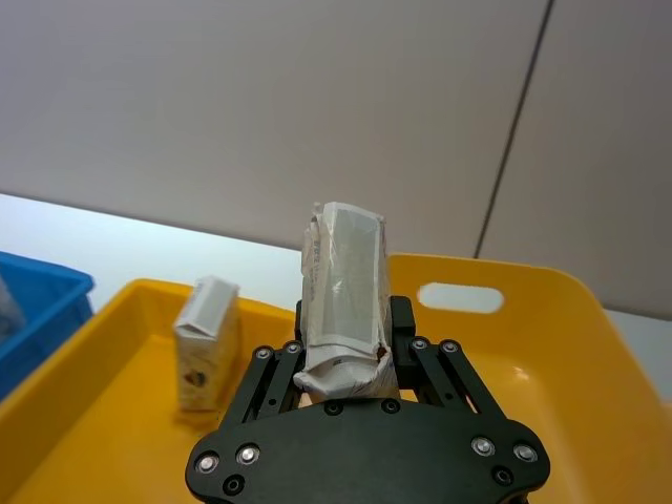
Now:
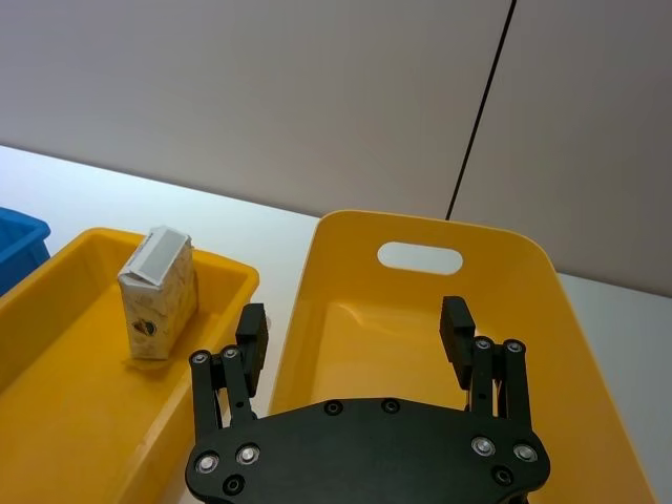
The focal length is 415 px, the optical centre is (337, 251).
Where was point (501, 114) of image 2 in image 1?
[530, 155]
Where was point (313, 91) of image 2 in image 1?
[344, 139]
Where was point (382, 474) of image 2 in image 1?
on the gripper
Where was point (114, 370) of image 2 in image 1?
[162, 423]
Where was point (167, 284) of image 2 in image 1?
[220, 334]
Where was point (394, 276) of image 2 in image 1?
[435, 317]
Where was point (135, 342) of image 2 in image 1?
[184, 394]
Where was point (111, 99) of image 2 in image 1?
[145, 153]
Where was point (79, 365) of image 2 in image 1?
[126, 420]
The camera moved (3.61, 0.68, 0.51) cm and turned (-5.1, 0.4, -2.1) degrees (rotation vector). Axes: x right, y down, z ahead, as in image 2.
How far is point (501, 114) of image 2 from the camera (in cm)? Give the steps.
In image 1: (530, 155)
Lens distortion: small
Corrected for the turn = (530, 155) rotated by (5.1, -0.4, 2.1) degrees = (535, 123)
Shift in x = 535 - 501 = 34 px
Pixels from centre = 535 - 337 = 198 px
Depth = (focal length * move right - pixels from centre * move ahead) / shift = (415 * 3.61 - 198 * 0.51) / 34 = (1498.15 - 100.98) / 34 = 1397.17 / 34 = 41.1 cm
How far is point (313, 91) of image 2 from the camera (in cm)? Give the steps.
In image 1: (344, 139)
Lens distortion: small
Corrected for the turn = (344, 139) rotated by (5.1, -0.4, 2.1) degrees = (346, 99)
Shift in x = 346 - 313 = 33 px
Pixels from centre = 346 - 337 = 9 px
Depth = (focal length * move right - pixels from centre * move ahead) / shift = (415 * 3.61 - 9 * 0.51) / 33 = (1498.15 - 4.59) / 33 = 1493.56 / 33 = 45.3 cm
